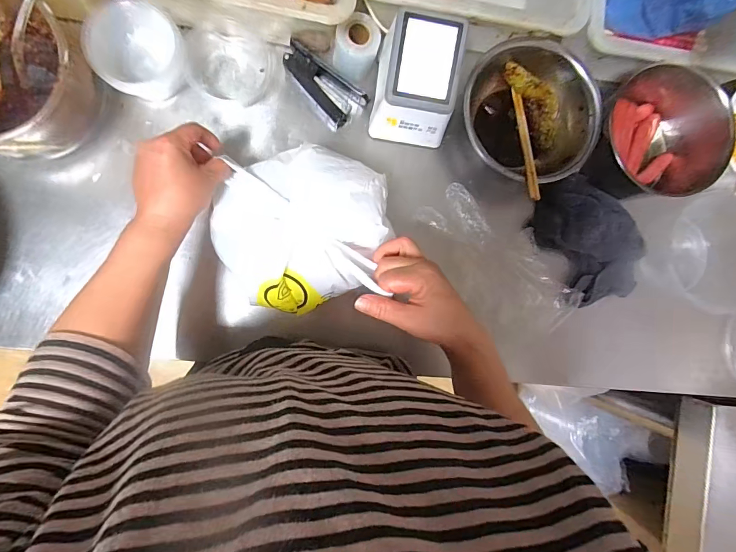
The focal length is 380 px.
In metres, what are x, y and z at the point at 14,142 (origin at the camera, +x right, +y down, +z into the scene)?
(-0.376, -0.142, 0.408)

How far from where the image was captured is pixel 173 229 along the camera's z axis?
0.360 meters

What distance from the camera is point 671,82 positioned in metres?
0.552

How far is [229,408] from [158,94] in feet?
1.408

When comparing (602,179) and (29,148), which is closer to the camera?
(29,148)

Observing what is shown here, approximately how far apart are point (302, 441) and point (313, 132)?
0.428 meters

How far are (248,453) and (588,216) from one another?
518 mm

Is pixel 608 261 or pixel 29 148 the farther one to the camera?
pixel 608 261

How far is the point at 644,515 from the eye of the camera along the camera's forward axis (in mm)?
987

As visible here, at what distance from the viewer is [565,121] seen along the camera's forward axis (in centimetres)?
52.6

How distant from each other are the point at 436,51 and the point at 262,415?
607mm

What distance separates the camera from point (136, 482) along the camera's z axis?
0.185 metres

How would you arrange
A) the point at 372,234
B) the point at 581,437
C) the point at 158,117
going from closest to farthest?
the point at 372,234, the point at 158,117, the point at 581,437

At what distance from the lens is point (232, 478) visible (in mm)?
192

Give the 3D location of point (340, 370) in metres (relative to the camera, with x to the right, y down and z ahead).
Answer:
(-0.022, 0.075, 0.306)

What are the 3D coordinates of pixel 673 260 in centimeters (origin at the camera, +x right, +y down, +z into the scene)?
(46.3, -2.3, 58.0)

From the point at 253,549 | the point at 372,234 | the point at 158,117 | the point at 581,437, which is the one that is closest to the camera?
the point at 253,549

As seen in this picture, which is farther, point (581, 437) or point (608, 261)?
point (581, 437)

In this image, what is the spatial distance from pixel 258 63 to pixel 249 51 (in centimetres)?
1.8

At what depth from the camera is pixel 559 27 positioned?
17.78 inches

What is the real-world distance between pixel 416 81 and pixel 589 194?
0.322 m

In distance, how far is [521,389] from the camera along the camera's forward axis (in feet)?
3.726

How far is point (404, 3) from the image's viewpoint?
42.9cm
